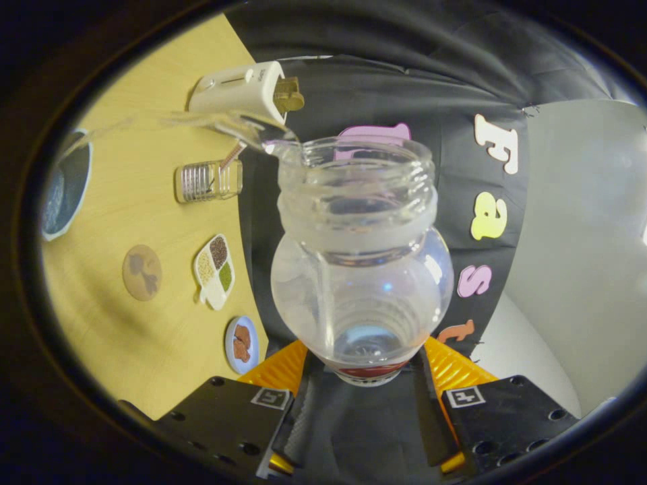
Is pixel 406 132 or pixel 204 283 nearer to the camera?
pixel 204 283

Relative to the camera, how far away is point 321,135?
727 mm

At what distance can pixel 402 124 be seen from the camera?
2.338 feet

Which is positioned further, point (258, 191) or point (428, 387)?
point (258, 191)

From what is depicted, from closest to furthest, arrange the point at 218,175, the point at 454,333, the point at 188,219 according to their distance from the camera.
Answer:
the point at 218,175 → the point at 188,219 → the point at 454,333

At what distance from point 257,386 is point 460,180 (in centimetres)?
97.8

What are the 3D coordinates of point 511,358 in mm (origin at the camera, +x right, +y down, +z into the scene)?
(1111, 839, 804)

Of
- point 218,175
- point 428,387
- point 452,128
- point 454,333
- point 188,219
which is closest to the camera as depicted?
point 428,387

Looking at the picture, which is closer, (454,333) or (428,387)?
(428,387)

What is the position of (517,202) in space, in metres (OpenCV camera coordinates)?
(0.954, -0.255, 0.780)

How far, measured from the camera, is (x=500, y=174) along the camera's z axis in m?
0.75

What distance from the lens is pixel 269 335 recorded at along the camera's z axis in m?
0.86

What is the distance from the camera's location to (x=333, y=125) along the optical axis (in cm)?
71.9

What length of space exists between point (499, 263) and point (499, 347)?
0.68m

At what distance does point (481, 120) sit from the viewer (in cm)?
68.4

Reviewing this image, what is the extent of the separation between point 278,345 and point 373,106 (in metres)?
1.20

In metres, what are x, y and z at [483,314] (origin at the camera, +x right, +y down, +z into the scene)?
(0.863, 0.465, 0.921)

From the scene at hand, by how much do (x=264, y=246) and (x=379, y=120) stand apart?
0.69 m

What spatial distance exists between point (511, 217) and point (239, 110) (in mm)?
1192

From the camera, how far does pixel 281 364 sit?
0.10 metres

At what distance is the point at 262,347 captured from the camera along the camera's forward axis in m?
0.71

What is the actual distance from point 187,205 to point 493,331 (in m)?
1.67

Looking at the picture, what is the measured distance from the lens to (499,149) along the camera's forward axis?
0.72 m
